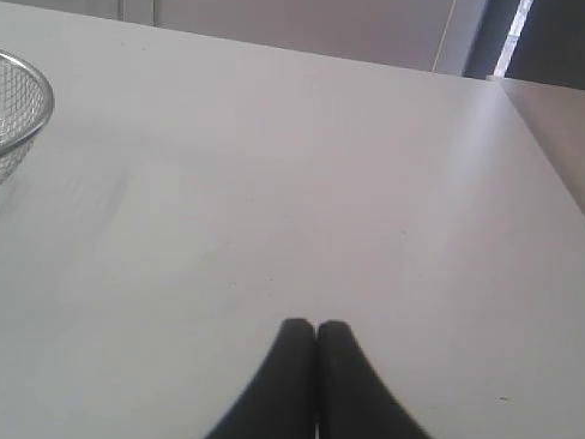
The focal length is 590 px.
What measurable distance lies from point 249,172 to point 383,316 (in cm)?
17.1

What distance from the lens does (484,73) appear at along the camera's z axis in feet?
3.887

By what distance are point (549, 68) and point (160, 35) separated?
722 millimetres

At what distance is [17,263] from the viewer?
35.5 cm

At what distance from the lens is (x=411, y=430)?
0.079m

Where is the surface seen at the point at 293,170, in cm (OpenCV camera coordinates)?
(0.1, -4.0, 48.0)

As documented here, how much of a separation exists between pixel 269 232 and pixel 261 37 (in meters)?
0.829

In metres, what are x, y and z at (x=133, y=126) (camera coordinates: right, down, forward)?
(-0.134, -0.078, 0.503)

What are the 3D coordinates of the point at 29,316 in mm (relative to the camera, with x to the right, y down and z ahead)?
(-140, 51, 324)

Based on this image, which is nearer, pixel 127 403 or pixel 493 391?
pixel 127 403

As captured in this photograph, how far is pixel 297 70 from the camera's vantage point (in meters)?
0.653

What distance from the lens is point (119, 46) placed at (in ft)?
2.079

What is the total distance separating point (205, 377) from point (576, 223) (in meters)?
0.331

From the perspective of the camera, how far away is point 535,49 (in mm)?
1065

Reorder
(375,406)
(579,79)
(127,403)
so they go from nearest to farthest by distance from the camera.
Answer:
(375,406) < (127,403) < (579,79)

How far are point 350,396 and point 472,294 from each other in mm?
322

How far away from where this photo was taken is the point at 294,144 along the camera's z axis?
517mm

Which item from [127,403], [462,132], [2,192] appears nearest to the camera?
[127,403]

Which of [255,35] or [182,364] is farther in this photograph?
[255,35]

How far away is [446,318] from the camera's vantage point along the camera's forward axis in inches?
14.43

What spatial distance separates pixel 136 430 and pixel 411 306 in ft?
0.585

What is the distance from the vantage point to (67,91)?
53.5 centimetres

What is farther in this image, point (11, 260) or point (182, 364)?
point (11, 260)
